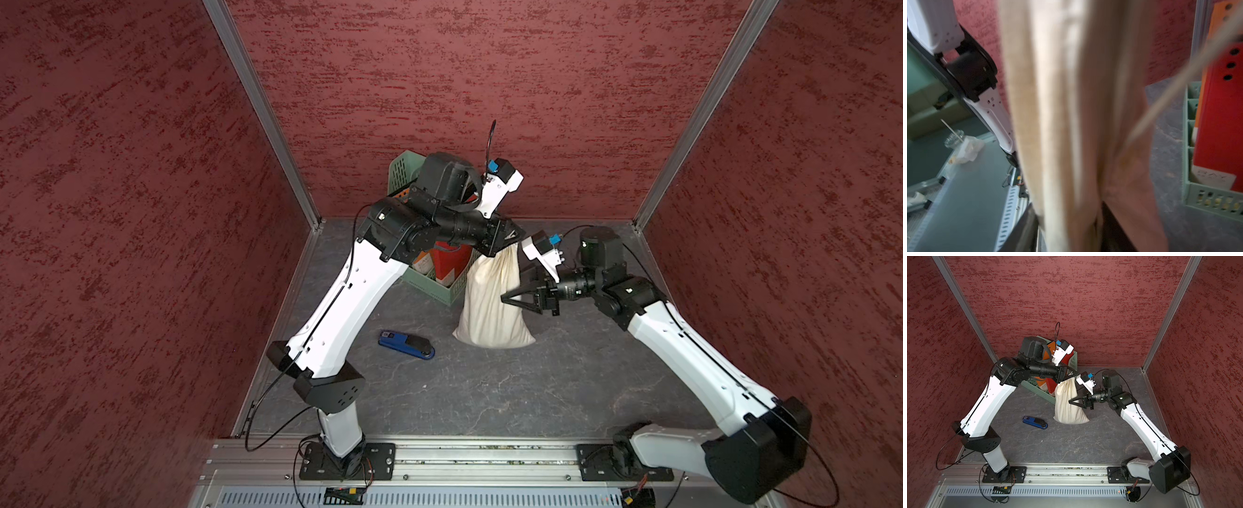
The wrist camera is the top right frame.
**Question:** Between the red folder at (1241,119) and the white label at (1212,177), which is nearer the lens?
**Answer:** the red folder

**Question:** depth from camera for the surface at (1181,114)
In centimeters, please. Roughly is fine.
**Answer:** 53 centimeters

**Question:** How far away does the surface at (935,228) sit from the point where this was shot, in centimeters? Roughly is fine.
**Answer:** 53 centimeters

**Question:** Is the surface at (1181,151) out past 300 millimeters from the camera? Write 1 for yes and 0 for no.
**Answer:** 1

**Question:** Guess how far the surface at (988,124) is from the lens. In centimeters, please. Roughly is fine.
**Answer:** 35 centimeters

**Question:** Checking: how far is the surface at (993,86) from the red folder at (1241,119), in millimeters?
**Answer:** 419 millimeters

